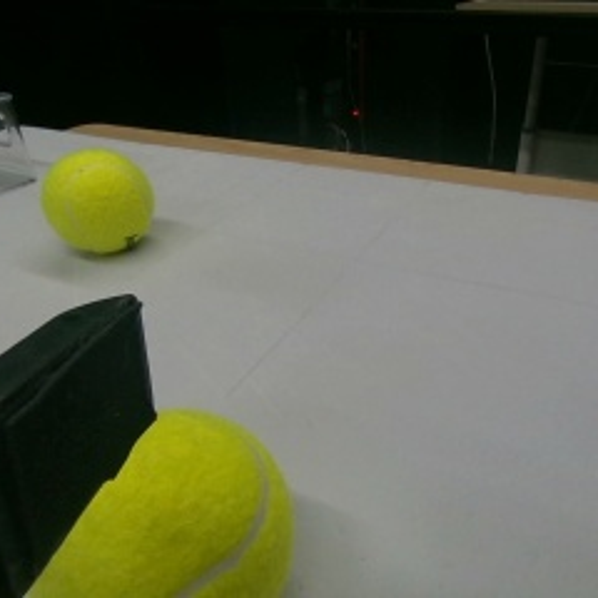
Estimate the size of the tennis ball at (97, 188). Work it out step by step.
True size: about 6.2 cm
Endpoints: (97, 150), (97, 252)
Size in pixels = 252 - 150 = 102 px
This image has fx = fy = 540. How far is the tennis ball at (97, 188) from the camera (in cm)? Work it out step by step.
Depth = focal length * true size / size in pixels = 540 * 6.2 / 102 = 32.8 cm
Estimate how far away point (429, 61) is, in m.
1.659
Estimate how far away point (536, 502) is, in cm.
18.8
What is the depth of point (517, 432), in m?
0.215
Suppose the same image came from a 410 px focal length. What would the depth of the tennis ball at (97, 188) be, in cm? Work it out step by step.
Depth = focal length * true size / size in pixels = 410 * 6.2 / 102 = 24.9 cm
